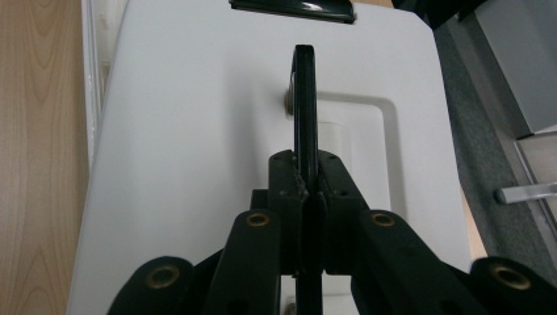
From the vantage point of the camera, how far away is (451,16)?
1.235 metres

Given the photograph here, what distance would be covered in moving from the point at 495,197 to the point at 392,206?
1475 millimetres

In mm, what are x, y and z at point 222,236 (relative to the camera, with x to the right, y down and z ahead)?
(-27, 39, 141)

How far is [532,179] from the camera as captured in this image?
1.446 m

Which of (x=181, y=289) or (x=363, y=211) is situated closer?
(x=181, y=289)

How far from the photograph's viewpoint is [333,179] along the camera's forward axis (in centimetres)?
8.6

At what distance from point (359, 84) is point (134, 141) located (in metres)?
0.141

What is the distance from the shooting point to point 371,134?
19.1 cm

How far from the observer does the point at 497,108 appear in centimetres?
154.8

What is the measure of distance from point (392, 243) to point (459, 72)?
1.843 meters

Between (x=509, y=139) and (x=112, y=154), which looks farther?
(x=509, y=139)

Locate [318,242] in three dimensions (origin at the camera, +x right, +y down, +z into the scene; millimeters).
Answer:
(12, 26, 87)

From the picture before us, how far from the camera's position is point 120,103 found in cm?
14.7

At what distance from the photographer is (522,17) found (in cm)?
144.6

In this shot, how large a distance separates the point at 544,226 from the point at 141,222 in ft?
5.983

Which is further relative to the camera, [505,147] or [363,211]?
[505,147]

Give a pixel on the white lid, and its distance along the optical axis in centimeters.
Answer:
(196,143), 15.5 centimeters

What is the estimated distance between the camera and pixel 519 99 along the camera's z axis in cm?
150.5
